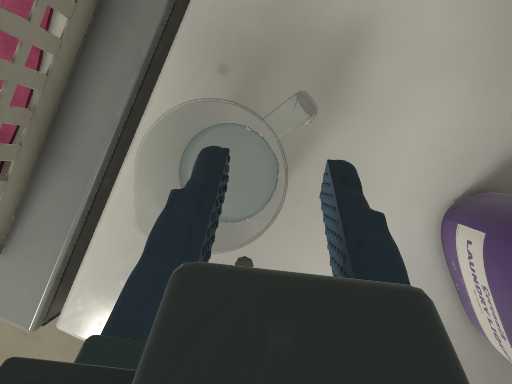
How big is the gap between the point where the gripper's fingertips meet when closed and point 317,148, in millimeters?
302

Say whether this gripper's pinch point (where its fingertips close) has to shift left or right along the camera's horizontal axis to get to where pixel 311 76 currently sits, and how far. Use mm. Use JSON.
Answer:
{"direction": "right", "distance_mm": 52}

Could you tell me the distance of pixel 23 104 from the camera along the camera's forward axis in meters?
0.471

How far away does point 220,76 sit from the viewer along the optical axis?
464mm

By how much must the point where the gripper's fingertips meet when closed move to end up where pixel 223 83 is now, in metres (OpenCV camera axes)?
(-0.043, -0.111, 0.296)

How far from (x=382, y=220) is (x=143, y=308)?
74 millimetres

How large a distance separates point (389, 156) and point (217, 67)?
21.0cm

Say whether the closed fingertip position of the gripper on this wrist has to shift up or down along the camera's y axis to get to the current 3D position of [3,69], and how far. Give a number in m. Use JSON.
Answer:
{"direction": "up", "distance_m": 0.099}

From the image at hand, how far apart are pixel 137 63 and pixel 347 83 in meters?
0.231

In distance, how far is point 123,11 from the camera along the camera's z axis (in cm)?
46.6

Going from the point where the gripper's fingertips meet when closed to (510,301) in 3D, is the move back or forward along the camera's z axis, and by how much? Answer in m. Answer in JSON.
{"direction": "forward", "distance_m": 0.155}

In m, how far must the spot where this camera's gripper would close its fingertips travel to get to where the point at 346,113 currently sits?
0.312

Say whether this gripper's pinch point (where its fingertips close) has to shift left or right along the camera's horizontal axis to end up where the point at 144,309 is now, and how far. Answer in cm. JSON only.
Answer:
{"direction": "left", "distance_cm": 3.0}

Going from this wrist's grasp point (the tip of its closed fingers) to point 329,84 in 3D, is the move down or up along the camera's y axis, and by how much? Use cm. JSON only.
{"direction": "up", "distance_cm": 10.8}

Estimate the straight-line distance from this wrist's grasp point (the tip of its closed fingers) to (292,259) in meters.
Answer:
0.317

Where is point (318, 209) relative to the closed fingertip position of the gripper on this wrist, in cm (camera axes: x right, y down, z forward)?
(6.1, 2.7, 29.9)

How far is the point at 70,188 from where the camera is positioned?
485 millimetres

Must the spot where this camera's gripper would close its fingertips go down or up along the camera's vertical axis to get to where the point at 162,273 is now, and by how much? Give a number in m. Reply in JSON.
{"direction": "down", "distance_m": 0.026}

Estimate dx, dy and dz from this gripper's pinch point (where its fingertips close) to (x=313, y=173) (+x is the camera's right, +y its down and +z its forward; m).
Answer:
(0.055, -0.012, 0.296)

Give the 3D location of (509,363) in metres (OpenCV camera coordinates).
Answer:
(0.277, 0.187, 0.464)
